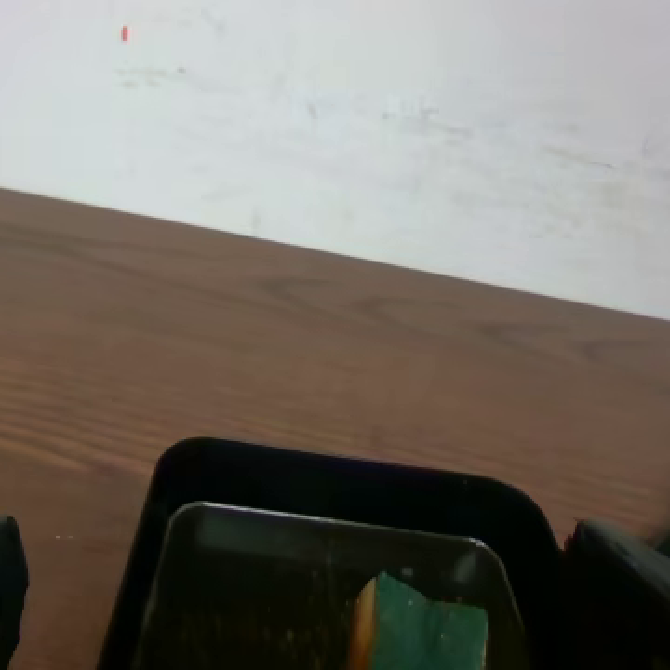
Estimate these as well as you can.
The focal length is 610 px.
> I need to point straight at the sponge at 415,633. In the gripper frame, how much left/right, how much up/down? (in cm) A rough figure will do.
5 centimetres to the right, 13 centimetres down
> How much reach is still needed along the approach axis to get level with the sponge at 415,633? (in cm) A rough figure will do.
9 centimetres
